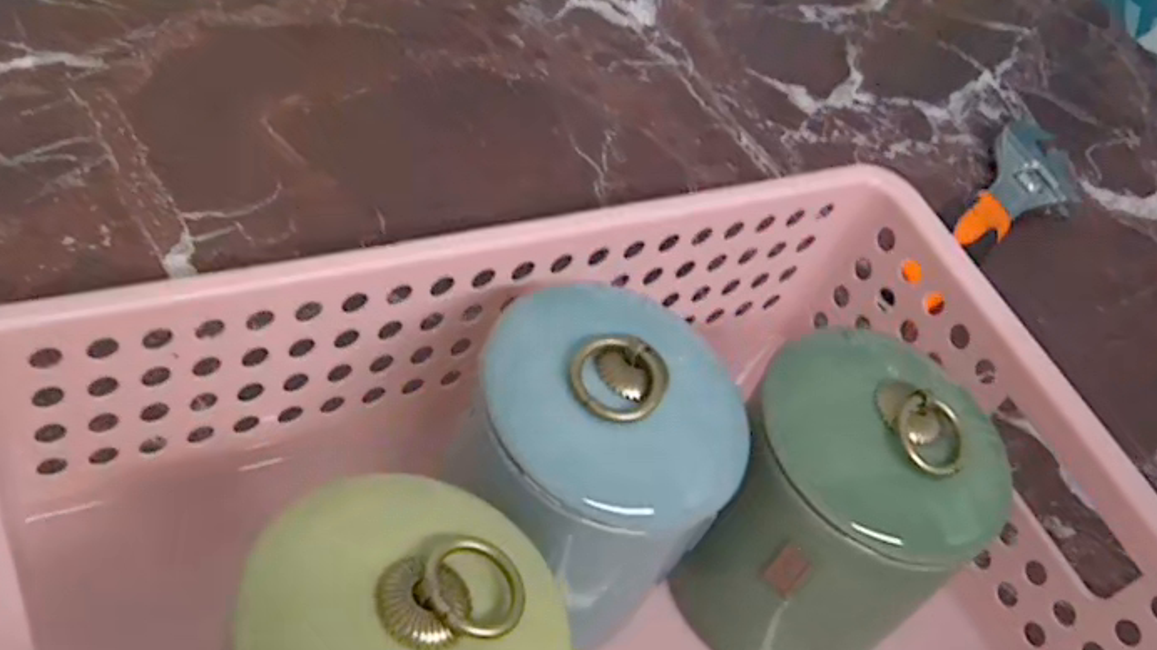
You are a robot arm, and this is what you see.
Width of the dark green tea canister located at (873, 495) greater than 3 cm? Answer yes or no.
Yes
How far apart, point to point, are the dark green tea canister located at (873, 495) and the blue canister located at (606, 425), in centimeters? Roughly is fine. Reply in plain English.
Straight-line distance, the dark green tea canister located at (873, 495) to the blue canister located at (606, 425): 8 cm.
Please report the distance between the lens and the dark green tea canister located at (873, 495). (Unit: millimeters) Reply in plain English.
The distance from the camera to the dark green tea canister located at (873, 495) is 317 mm.
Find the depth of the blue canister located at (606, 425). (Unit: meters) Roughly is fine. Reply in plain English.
In camera coordinates, the blue canister located at (606, 425) has a depth of 0.30 m.
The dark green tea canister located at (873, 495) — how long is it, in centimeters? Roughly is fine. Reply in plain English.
Taking its longest dimension, the dark green tea canister located at (873, 495) measures about 11 cm.
